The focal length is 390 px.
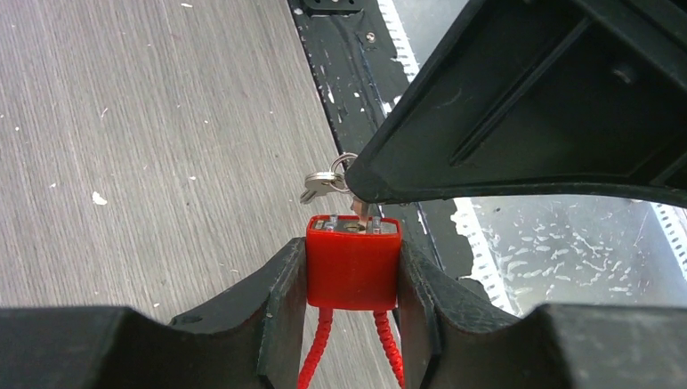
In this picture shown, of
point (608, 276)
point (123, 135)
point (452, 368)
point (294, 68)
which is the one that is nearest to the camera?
point (452, 368)

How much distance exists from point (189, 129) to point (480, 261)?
0.30 m

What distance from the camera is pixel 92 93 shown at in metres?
0.29

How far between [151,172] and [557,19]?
0.916ft

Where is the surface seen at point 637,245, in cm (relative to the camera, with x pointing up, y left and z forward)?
(-6.9, -39.9, 50.1)

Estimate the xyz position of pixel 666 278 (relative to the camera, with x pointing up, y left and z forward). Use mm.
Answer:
(-116, -447, 509)

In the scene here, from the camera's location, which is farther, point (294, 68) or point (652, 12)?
point (294, 68)

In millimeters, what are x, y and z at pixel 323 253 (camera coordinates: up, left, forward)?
(-20, 7, 133)

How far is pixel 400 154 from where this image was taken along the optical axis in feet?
0.38

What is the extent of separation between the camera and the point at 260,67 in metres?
0.35

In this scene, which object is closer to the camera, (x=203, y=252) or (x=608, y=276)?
(x=203, y=252)

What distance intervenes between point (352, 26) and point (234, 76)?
0.483ft

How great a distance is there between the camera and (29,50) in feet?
0.92

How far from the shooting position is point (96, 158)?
0.28 m

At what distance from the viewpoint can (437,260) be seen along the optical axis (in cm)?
36.5

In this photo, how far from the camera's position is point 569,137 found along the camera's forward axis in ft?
0.32

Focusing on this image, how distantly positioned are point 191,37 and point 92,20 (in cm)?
7.1

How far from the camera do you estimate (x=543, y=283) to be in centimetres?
41.0

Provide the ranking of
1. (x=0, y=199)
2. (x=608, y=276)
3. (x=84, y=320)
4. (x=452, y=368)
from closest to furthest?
(x=84, y=320) < (x=452, y=368) < (x=0, y=199) < (x=608, y=276)

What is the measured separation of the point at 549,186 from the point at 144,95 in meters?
0.30

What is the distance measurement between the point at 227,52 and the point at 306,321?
24.1 centimetres

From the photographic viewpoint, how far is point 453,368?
59 millimetres

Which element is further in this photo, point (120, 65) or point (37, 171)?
point (120, 65)
